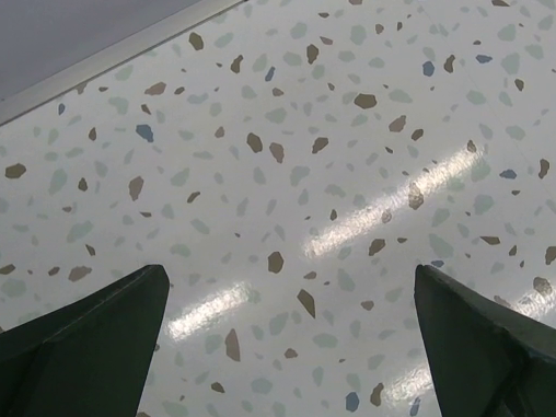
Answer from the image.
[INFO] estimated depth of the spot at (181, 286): 38.4 centimetres.
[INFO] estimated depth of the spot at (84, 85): 42.2 centimetres.
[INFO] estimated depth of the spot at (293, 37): 41.6 centimetres.
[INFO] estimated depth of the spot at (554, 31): 40.1 centimetres.
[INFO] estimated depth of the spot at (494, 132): 38.8 centimetres.
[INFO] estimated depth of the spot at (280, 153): 39.8 centimetres.
